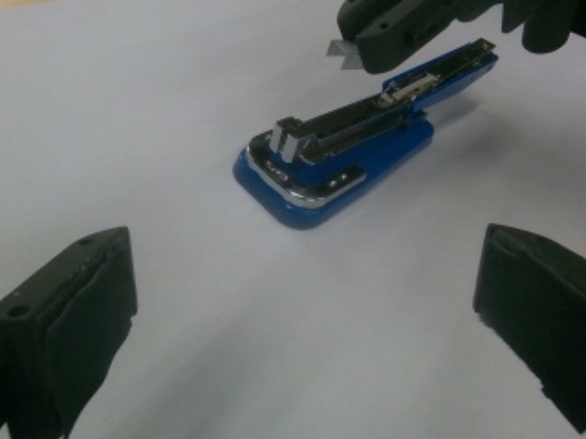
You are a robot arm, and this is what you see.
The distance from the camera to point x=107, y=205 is 7.0 inches.
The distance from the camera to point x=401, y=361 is 6.3 inches.
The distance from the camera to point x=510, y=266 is 3.2 inches.
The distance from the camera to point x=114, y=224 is 6.8 inches.
